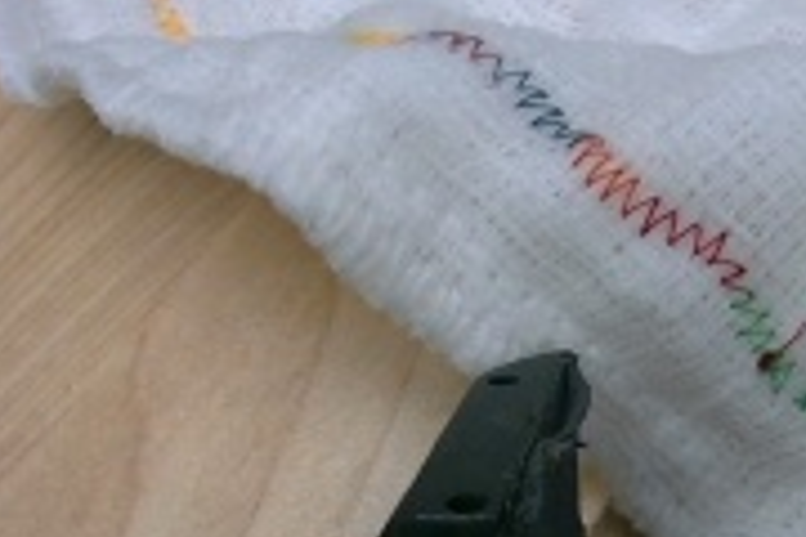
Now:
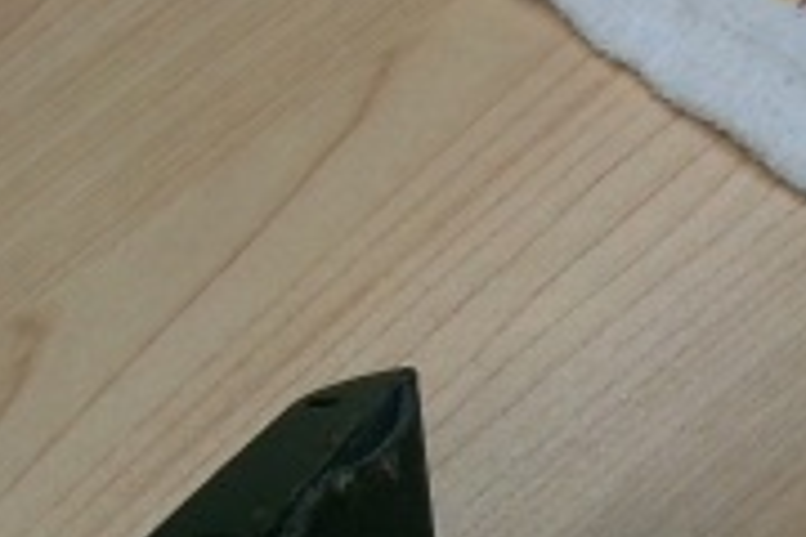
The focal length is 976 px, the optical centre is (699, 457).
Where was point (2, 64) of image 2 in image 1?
out of view
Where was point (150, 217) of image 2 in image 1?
out of view
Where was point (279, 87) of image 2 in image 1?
out of view
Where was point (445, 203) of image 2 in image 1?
out of view
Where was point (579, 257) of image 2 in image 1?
out of view
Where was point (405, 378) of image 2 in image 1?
on the gripper
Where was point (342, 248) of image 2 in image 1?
out of view
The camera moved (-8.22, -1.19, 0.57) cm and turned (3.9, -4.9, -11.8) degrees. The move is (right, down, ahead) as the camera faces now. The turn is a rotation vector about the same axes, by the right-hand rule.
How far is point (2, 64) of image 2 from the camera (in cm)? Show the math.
Match in image 1: out of view, so can't triangulate
Estimated depth ~ 15.4 cm
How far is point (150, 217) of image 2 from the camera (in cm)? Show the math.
Match in image 1: out of view, so can't triangulate
Estimated depth ~ 14.1 cm
